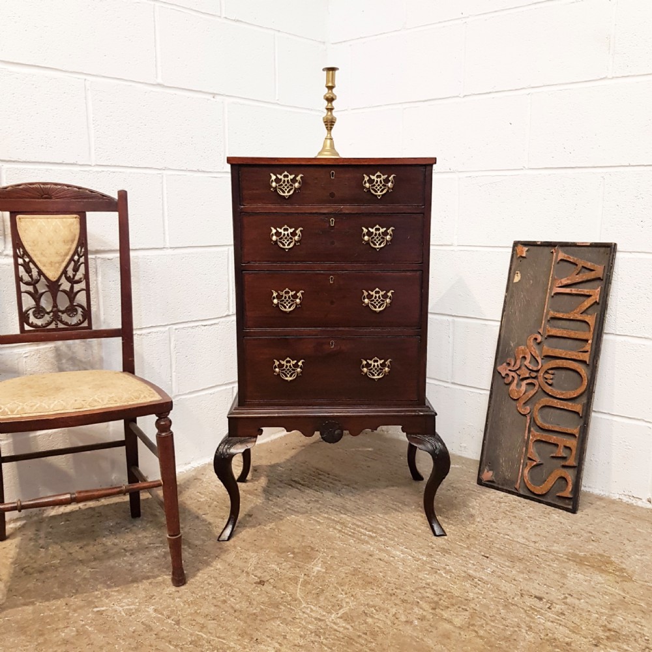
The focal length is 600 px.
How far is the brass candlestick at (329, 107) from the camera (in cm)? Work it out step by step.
Opposite edges: (328, 67), (328, 158)
True size ≈ 28.3 cm
Size in the image = 158 - 67 = 91 px
Distance = focal length · true size / size in the image = 600 · 28.3 / 91 = 186.6 cm
